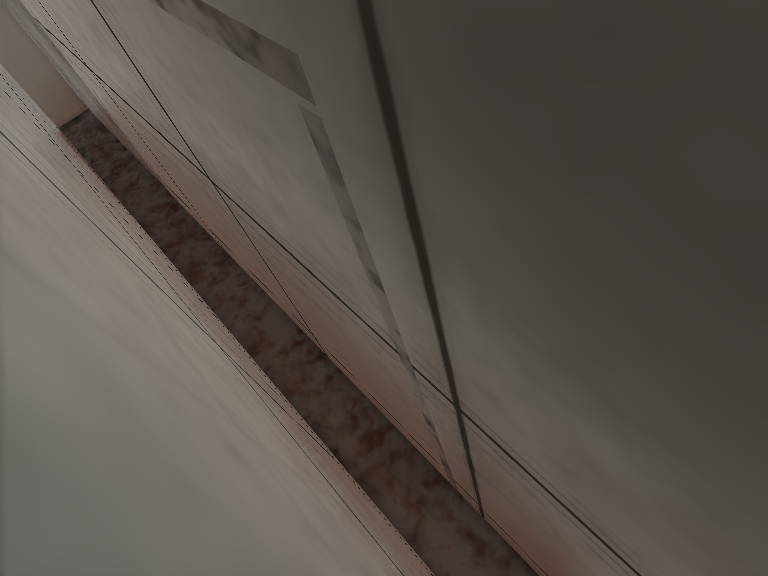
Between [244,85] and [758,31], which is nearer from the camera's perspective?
[758,31]

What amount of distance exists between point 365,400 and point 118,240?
2.013 ft

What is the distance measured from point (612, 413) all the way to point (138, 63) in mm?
478

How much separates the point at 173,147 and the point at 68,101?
125.1 centimetres

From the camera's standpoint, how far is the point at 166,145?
28.31 inches

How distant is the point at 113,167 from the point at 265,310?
752 mm

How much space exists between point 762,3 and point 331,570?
0.17 m

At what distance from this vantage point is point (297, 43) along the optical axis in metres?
0.19

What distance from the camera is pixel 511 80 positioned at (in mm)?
120

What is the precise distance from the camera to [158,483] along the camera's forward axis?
3.61 inches

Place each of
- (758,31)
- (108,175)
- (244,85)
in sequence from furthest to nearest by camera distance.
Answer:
(108,175) > (244,85) > (758,31)

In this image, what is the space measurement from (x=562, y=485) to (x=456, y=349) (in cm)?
11.3

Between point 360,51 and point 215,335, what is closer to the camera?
point 360,51

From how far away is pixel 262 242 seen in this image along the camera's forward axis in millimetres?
631

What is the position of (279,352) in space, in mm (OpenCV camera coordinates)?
(-208, 128, 1034)

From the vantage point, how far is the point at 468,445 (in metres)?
0.48

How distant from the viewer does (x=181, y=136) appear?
0.56m

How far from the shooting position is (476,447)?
457mm

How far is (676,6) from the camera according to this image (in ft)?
0.27

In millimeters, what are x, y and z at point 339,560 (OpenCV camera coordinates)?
(-16, 98, 188)

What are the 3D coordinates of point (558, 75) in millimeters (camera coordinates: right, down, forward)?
(36, -44, 109)

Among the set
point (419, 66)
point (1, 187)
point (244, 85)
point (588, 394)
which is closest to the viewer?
point (419, 66)
